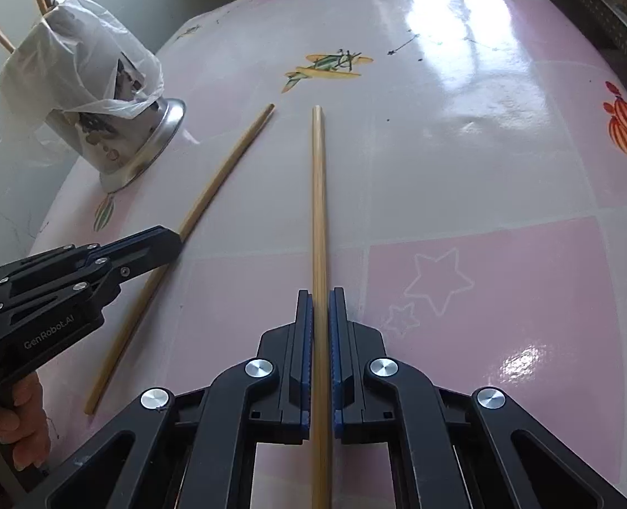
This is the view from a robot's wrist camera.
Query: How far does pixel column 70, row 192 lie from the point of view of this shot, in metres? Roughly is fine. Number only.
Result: 0.35
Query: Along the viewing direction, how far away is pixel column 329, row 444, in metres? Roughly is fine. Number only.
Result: 0.11
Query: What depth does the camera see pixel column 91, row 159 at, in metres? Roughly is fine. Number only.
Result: 0.26
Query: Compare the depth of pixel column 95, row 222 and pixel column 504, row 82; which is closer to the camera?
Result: pixel column 504, row 82
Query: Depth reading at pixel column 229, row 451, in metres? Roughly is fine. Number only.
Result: 0.06
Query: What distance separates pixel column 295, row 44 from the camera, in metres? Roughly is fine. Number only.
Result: 0.26
